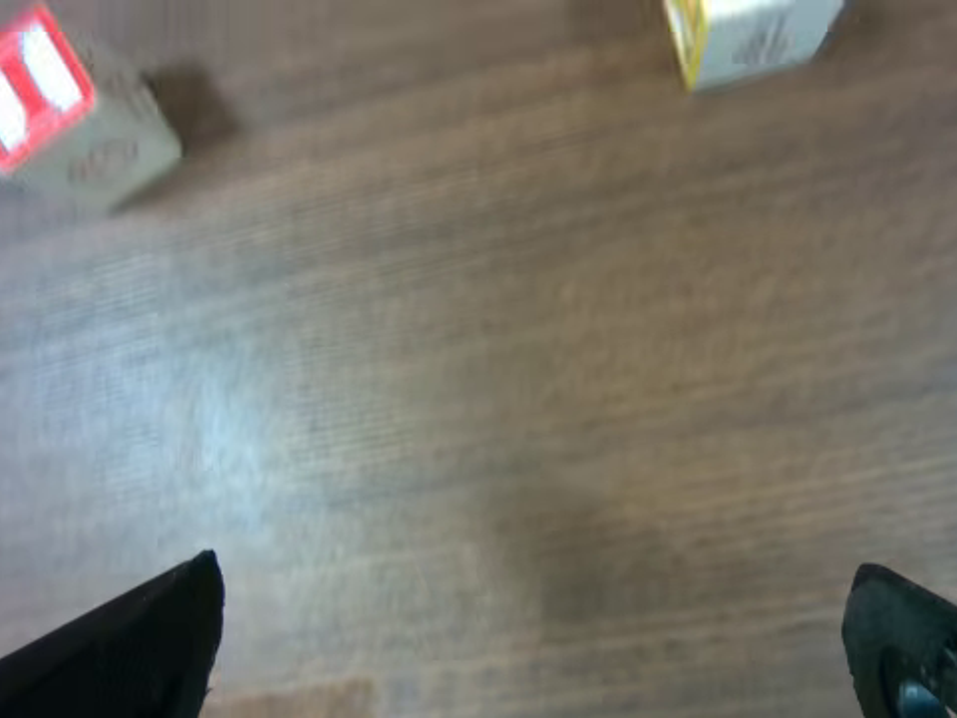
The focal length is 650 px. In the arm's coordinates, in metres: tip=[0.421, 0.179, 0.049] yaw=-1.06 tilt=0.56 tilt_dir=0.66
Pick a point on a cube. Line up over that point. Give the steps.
Cube: pixel (72, 132)
Where the gripper would land: (557, 536)
Offset right in the image ≈ -0.109 m
Offset up in the image ≈ 0.091 m
Image right, in the arm's axes = (cos(yaw), sin(yaw)) = (cos(-1.06), sin(-1.06)) = (0.489, -0.872)
Image up, in the arm's axes = (-sin(yaw), cos(yaw)) = (0.872, 0.489)
Move = offset right × image right + offset up × image up = -0.109 × (0.489, -0.872) + 0.091 × (0.872, 0.489) = (0.026, 0.140) m
Target = tip + move = (0.421, 0.179) + (0.026, 0.140) = (0.447, 0.319) m
Distance to move = √(0.026² + 0.140²) = 0.142 m
Lined up already (within 0.02 m)? 0.142 ≥ 0.02, so no
